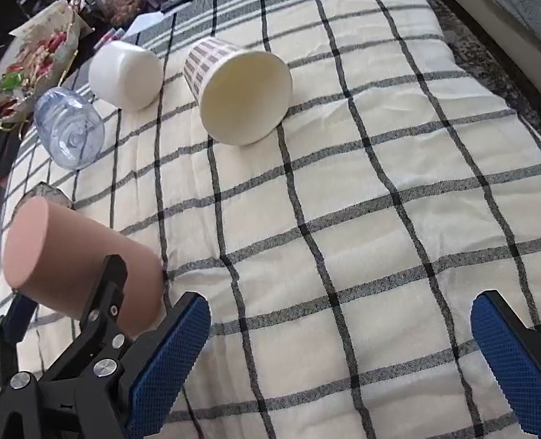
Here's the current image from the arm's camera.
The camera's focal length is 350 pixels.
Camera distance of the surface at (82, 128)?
30.2 centimeters

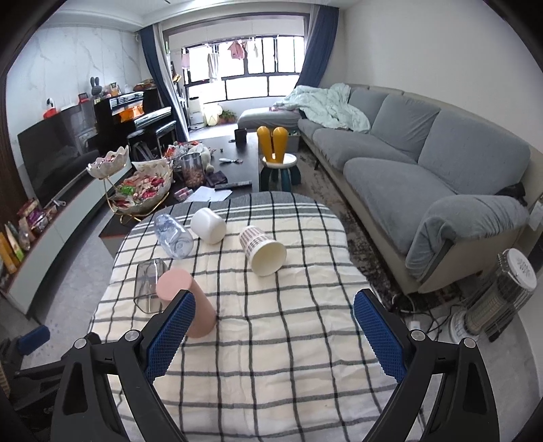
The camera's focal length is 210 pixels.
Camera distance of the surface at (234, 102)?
399.5 centimeters

